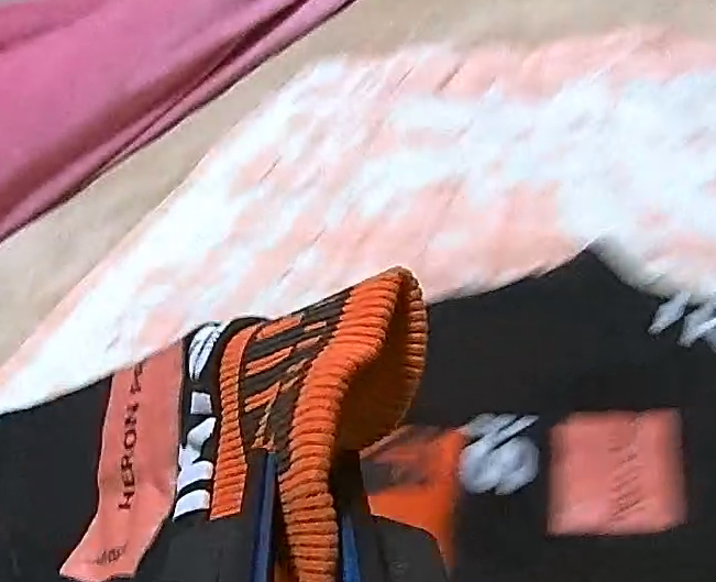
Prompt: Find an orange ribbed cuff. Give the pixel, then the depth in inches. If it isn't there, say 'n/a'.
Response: (310,462), 4 inches

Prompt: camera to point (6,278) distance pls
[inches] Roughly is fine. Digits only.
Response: 19

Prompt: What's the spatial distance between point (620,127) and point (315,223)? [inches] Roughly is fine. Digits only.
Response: 8

